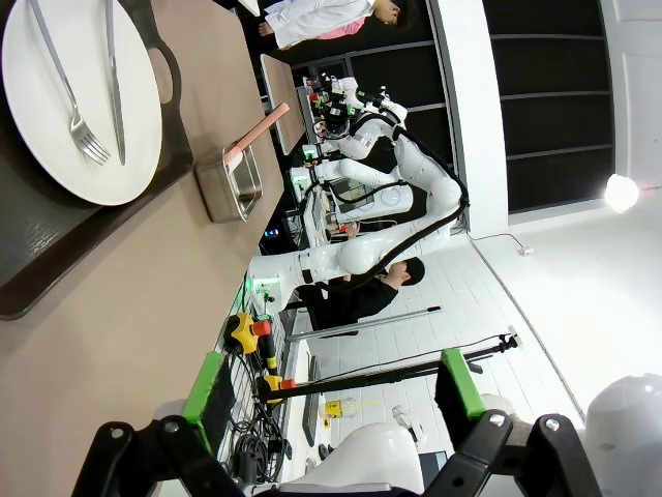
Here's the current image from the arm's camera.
camera to the plate located at (141, 104) distance pls
(in m) A rough figure will do. Use a full sentence.
In this image, the depth of the plate located at (141, 104) is roughly 0.38 meters.

Pick the farther one: the tray located at (41, 260) or the spot at pixel (278, 354). Use a full sentence.
Out of the tray located at (41, 260) and the spot at pixel (278, 354), the one further from the camera is the spot at pixel (278, 354).

Need depth of the spot at pixel (633, 206) from the camera. (in m) A rough figure will do. Use a full sentence.
The distance from the camera to the spot at pixel (633, 206) is 4.28 meters.

When you look at this picture and think about how far things are from the camera, which would you say is nearer, the spot at pixel (85, 279) or the spot at pixel (142, 366)? Use a full sentence.
Measured from the camera, the closer of the spot at pixel (85, 279) and the spot at pixel (142, 366) is the spot at pixel (85, 279).

Out of the spot at pixel (604, 212) and the spot at pixel (100, 246), which is closer in? Use a full sentence.
Of the spot at pixel (100, 246) and the spot at pixel (604, 212), the one nearer the lens is the spot at pixel (100, 246).

the depth at the spot at pixel (557, 387)? (in m) A rough figure will do. Tell me briefly.
The spot at pixel (557, 387) sits 2.60 meters from the camera.

